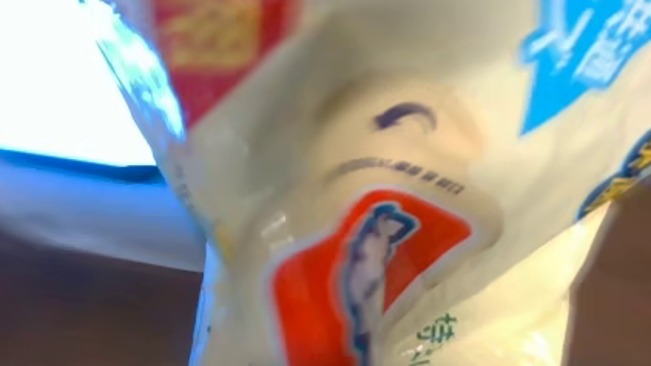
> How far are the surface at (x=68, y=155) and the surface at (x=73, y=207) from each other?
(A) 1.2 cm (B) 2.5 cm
B
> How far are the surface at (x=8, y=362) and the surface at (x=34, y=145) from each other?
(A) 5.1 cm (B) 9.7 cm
B
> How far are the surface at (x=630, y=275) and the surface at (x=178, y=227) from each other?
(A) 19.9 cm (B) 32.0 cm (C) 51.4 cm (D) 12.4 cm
A
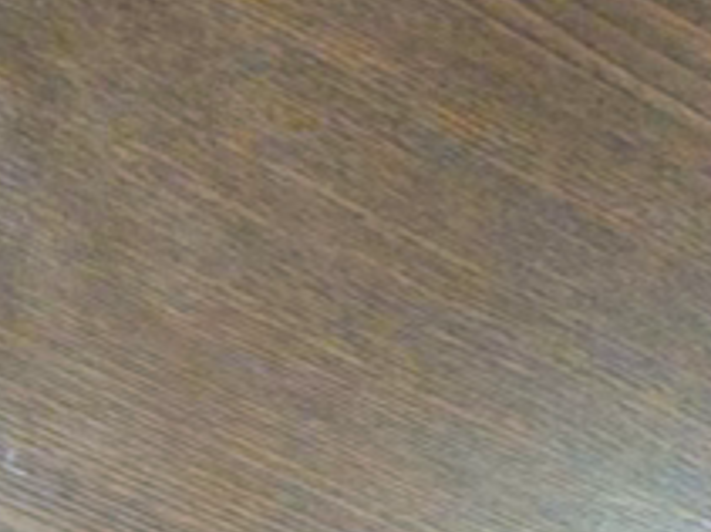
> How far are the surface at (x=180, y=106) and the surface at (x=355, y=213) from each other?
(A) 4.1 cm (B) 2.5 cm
A
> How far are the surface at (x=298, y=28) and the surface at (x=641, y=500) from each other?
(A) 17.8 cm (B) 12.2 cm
B
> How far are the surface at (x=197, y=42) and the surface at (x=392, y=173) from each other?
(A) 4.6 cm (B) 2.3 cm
A
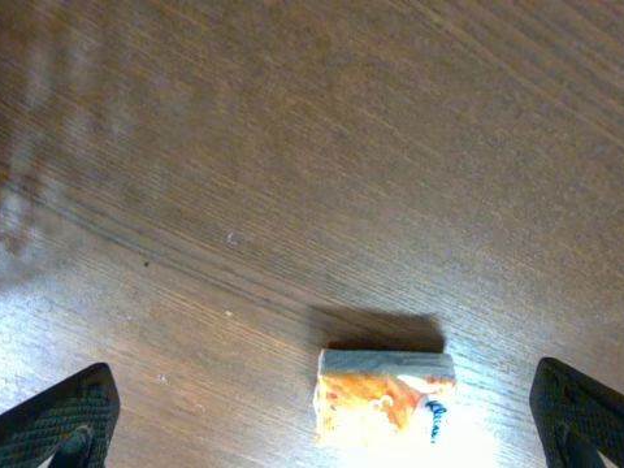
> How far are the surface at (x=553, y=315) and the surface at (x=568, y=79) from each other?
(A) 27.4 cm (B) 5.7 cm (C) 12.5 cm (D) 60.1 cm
C
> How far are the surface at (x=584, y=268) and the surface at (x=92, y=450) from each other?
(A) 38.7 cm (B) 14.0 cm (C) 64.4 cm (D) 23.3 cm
D
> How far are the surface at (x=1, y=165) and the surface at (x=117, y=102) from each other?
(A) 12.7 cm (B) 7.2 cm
B
